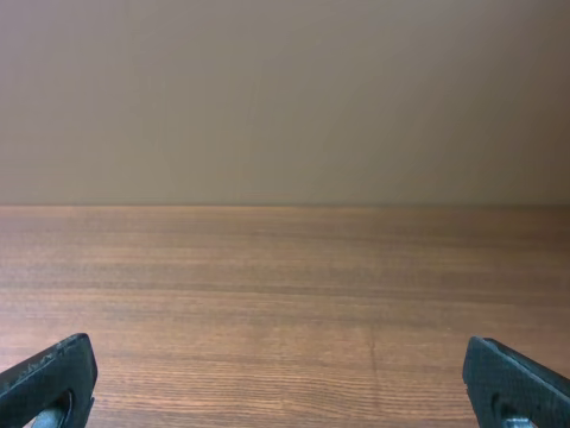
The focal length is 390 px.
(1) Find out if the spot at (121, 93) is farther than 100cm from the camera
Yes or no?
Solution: No
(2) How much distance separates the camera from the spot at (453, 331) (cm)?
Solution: 36.6cm
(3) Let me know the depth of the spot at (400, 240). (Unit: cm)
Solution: 52.5cm
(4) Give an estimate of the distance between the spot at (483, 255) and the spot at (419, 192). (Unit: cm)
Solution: 15.9cm
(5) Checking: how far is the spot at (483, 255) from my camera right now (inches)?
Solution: 19.3in
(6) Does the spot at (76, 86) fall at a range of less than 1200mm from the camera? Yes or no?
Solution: Yes
